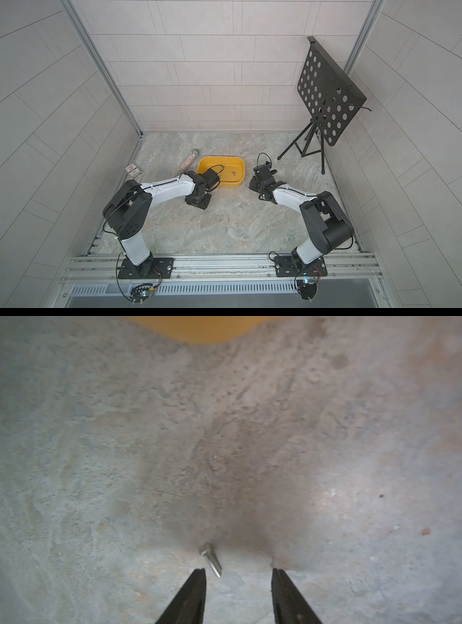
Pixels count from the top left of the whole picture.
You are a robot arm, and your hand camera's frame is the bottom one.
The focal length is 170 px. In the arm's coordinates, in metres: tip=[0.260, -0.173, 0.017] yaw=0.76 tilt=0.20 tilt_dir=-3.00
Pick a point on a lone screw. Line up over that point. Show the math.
Lone screw: at (212, 560)
Spot straight below the gripper: (243, 561)
Gap right in the image ≈ -0.020 m
Gap up in the image ≈ -0.002 m
Image right, in the arm's axes = (cos(yaw), sin(yaw)) = (cos(0.76), sin(0.76)) = (0.725, 0.689)
Image up, in the arm's axes = (-sin(yaw), cos(yaw)) = (-0.689, 0.725)
Move = gap right × image right + gap up × image up = -0.020 × (0.725, 0.689) + (-0.002) × (-0.689, 0.725) = (-0.013, -0.015) m
New position = tip + move = (0.260, -0.173) + (-0.013, -0.015) = (0.247, -0.188) m
Distance to move = √((-0.013)² + (-0.015)²) = 0.01985 m
Already lined up (within 0.02 m)? 0.01985 < 0.02, so yes
